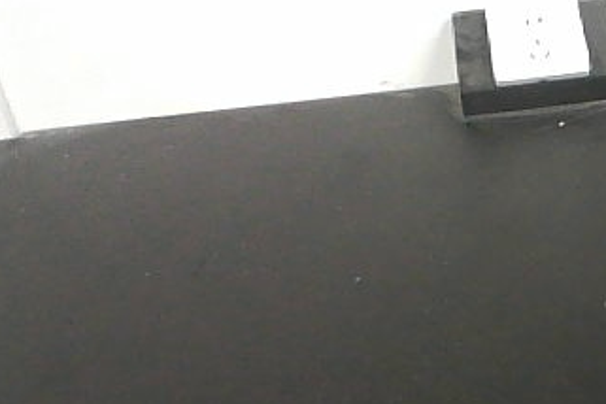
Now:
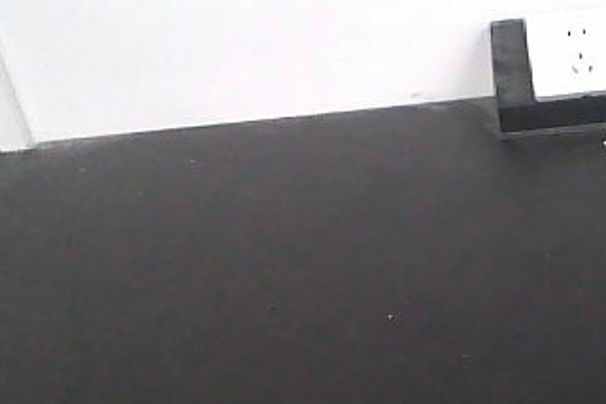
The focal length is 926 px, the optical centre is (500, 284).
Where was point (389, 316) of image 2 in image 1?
[360, 280]
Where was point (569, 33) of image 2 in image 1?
[527, 21]
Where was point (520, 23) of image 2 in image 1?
[481, 14]
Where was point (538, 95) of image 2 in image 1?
[499, 80]
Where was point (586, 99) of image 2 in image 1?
[542, 83]
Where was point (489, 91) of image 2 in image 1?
[453, 78]
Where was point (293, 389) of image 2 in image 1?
[272, 345]
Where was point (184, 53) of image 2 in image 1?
[161, 46]
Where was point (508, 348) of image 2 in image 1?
[469, 305]
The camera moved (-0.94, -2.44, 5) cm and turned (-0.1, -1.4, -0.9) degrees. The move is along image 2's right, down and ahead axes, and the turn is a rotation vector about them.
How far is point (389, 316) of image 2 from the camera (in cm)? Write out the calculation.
In image 1: (360, 280)
Lens distortion: small
Corrected for the turn = (360, 280) rotated by (0.1, 1.4, 0.9) degrees = (383, 276)
Shift in y = 276 − 316 = -40 px
Pixels from centre = 276 − 284 = -8 px
Depth = (focal length × move down − pixels from centre × move ahead) ÷ shift = (926 × (-2.44) − (-8) × 5) ÷ (-40) = (-2259.44 − (-40)) ÷ (-40) = -2219.44 ÷ (-40) = 55.5 cm
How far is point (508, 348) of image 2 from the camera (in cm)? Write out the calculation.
In image 1: (469, 305)
Lens distortion: small
Corrected for the turn = (469, 305) rotated by (0.1, 1.4, 0.9) degrees = (491, 303)
Shift in y = 303 − 348 = -45 px
Pixels from centre = 303 − 284 = 19 px
Depth = (focal length × move down − pixels from centre × move ahead) ÷ shift = (926 × (-2.44) − 19 × 5) ÷ (-45) = (-2259.44 − 95) ÷ (-45) = -2354.44 ÷ (-45) = 52.3 cm
